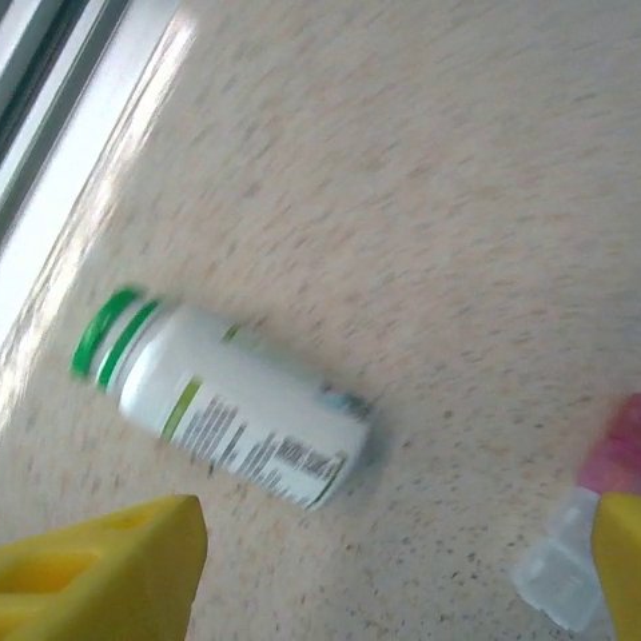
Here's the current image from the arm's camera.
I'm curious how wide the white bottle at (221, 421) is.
4.9 centimeters
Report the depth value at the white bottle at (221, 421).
18.4 centimeters
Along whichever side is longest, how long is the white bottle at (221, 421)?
10.7 centimeters
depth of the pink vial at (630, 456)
24.9 centimeters
